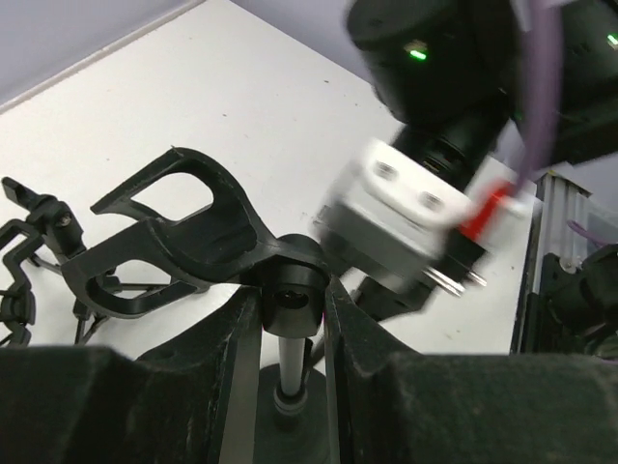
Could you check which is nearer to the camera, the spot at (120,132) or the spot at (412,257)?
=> spot at (412,257)
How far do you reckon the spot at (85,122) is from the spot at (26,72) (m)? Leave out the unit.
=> 0.099
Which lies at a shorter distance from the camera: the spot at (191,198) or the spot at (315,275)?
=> spot at (315,275)
